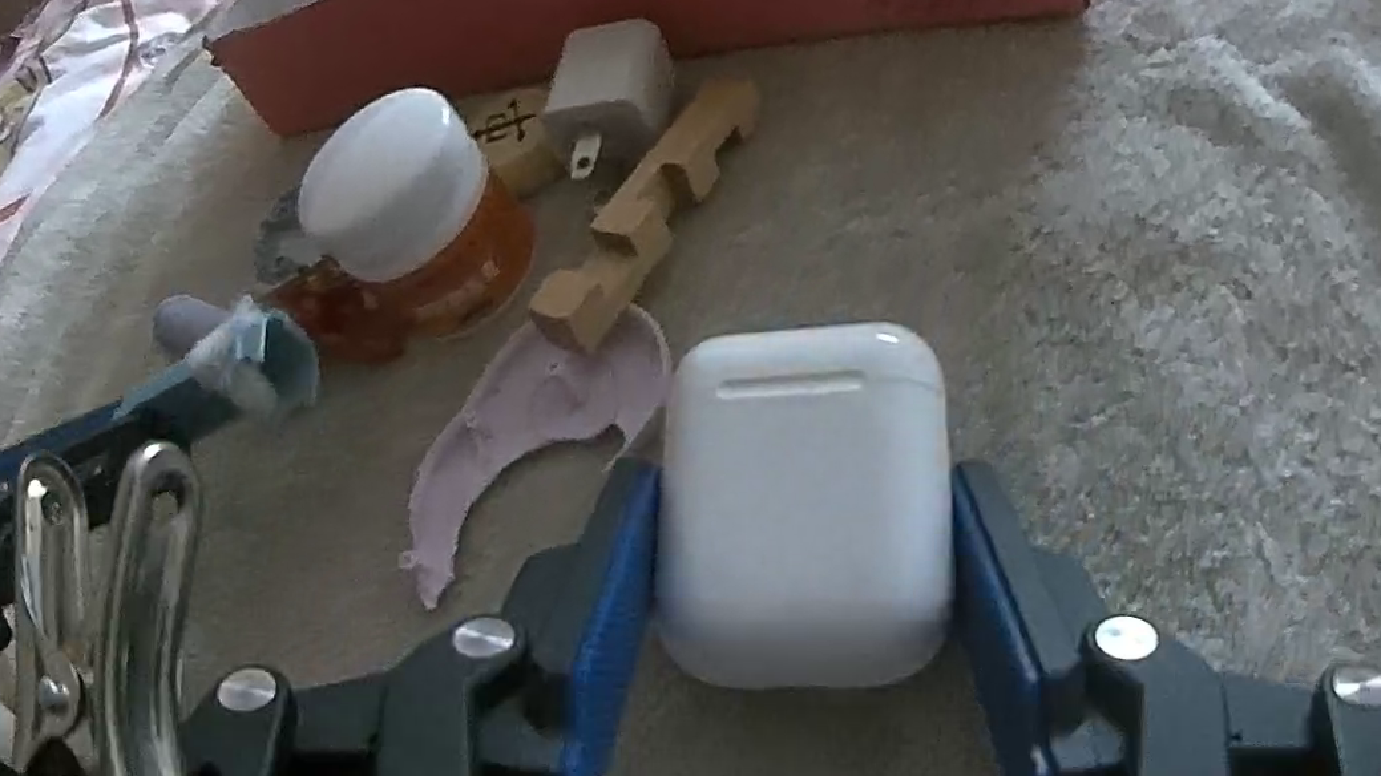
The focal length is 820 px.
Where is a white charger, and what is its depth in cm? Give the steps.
Pixel: (810, 501)
Edge pixels: (661, 505), (951, 505)
Apparent span = 951 - 661 = 290 px
Actual span ~ 4.0 cm
Depth = focal length * actual span / apparent span = 820 * 4.0 / 290 = 11.3 cm
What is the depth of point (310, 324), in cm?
17.4
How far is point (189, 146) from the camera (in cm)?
27.5
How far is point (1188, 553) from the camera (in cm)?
11.0
